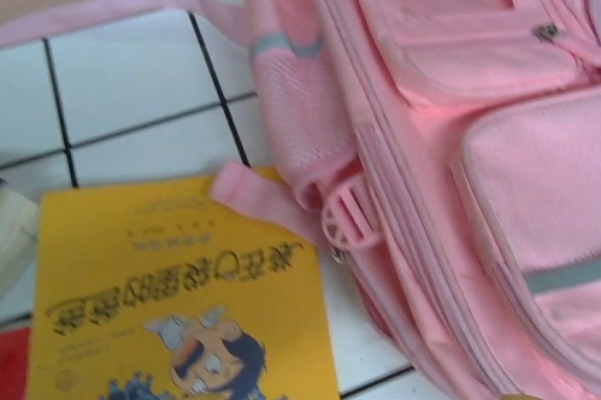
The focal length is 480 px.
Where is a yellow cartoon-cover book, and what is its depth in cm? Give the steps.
Pixel: (171, 295)
Edges: (30, 353), (330, 353)
Span in the image = 330 - 30 = 300 px
Physical span ≈ 14.3 cm
Depth = focal length * physical span / span in the image = 480 * 14.3 / 300 = 22.9 cm
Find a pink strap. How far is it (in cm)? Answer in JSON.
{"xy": [252, 195], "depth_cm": 26.6}
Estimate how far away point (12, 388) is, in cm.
22.3
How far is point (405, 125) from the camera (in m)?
0.23
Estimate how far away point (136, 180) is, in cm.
28.4
